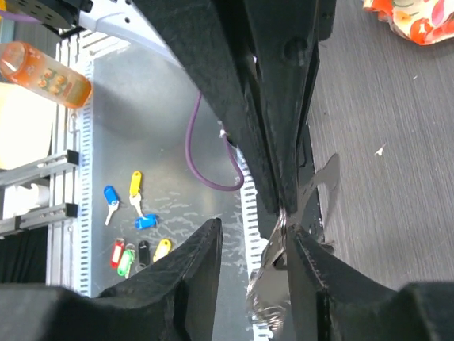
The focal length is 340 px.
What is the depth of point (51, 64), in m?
0.662
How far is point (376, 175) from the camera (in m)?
0.499
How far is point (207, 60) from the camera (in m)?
0.108
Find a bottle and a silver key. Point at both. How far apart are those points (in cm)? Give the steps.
Bottle: at (27, 67), depth ≈ 62.8 cm
Silver key: at (134, 198), depth ≈ 65.5 cm
Difference in the image plane ≈ 31.0 cm
Depth difference = 65.5 - 62.8 = 2.7 cm
Straight-line distance = sqrt(difference in the image plane^2 + depth difference^2) = sqrt(31.0^2 + 2.7^2) = 31.1 cm
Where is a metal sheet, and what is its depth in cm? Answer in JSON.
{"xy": [143, 89], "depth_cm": 70.2}
